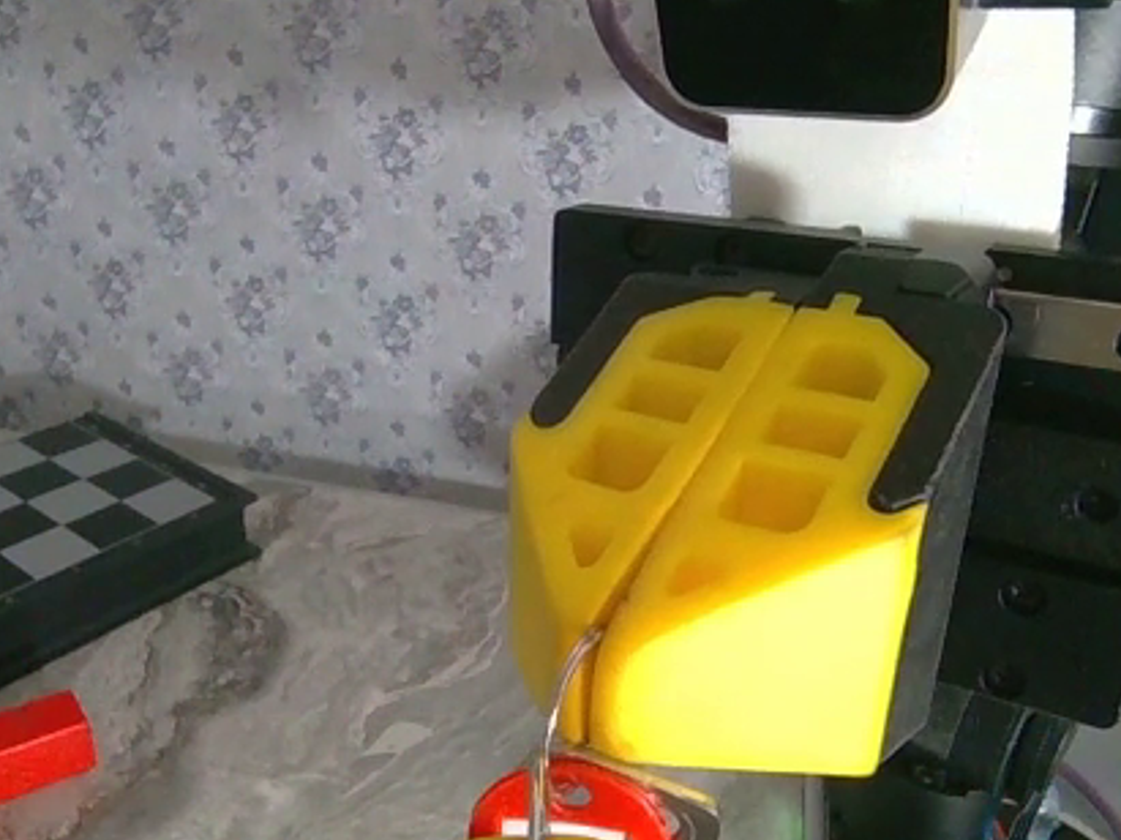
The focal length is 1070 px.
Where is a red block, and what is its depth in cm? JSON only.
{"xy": [15, 751], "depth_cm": 48.3}
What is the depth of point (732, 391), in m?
0.130
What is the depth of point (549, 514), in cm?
12.0
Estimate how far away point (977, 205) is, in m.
0.157
